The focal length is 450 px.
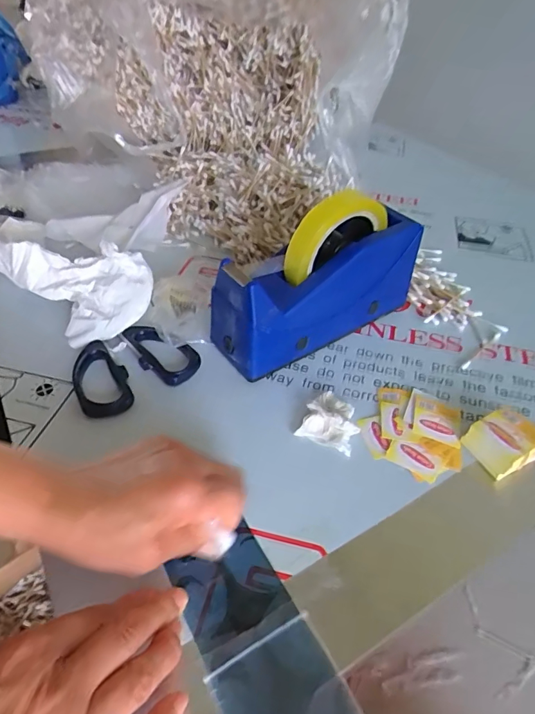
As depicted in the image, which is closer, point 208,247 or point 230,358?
point 230,358

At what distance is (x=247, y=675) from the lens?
249mm

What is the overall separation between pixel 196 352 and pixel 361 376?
15.5 centimetres

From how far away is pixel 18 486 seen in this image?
0.246 metres

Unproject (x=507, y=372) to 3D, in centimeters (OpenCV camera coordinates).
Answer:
(22.9, 1.5, 43.0)

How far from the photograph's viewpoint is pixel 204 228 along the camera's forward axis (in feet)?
1.902

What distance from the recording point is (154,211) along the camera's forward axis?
563mm

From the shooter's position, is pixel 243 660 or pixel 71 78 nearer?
pixel 243 660

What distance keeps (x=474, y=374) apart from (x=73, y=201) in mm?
542

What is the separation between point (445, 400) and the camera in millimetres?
402

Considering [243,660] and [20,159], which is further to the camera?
[20,159]

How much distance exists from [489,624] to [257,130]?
2.774 ft

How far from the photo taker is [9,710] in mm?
182

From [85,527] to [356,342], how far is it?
29.7 centimetres

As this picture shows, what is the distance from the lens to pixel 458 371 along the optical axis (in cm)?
42.4

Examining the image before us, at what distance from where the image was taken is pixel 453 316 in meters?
0.478

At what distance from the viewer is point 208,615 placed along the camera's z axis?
0.272 meters

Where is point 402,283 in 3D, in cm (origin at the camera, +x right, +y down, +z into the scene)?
(13.8, -7.5, 46.2)

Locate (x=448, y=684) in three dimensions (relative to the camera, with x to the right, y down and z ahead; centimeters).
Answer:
(25.3, 45.7, 63.2)

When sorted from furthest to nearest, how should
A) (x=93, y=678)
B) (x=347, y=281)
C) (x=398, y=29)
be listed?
(x=398, y=29)
(x=347, y=281)
(x=93, y=678)

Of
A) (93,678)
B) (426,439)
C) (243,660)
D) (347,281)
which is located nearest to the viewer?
(93,678)

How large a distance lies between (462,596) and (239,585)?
1.945ft

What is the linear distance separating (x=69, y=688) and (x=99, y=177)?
0.638 metres
